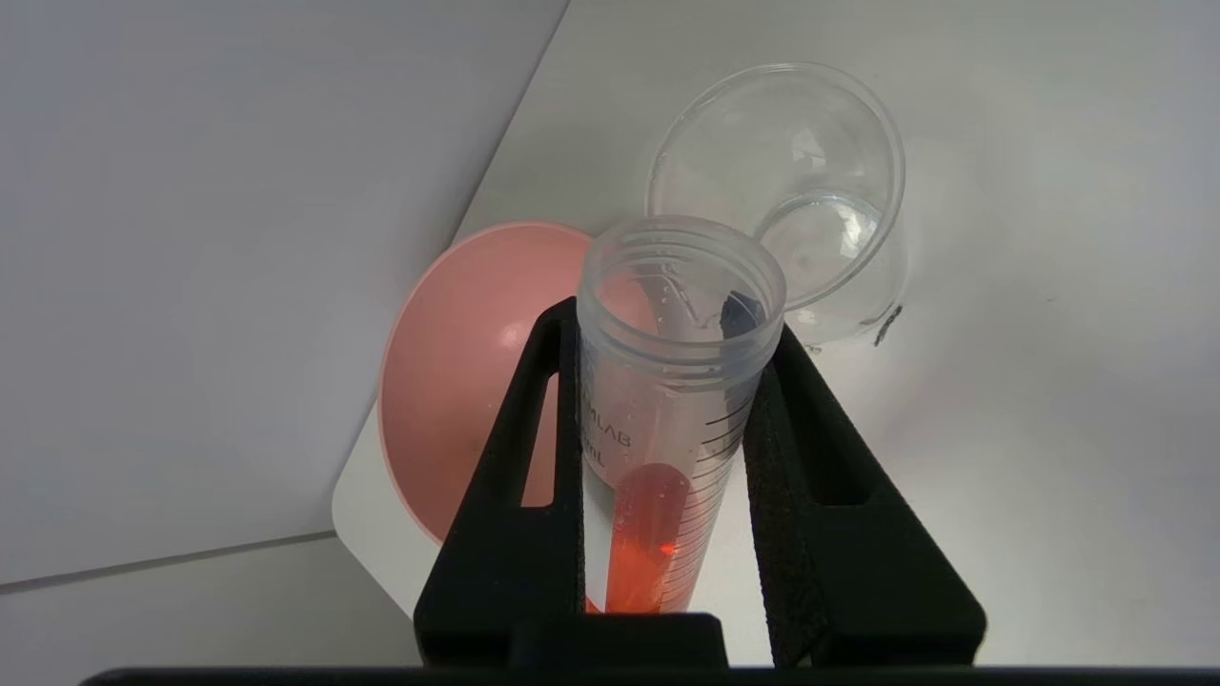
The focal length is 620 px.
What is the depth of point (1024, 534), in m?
0.236
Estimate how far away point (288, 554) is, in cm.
40.8
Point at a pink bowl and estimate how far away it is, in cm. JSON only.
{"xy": [506, 272], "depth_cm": 30.1}
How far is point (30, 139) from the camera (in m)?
0.215
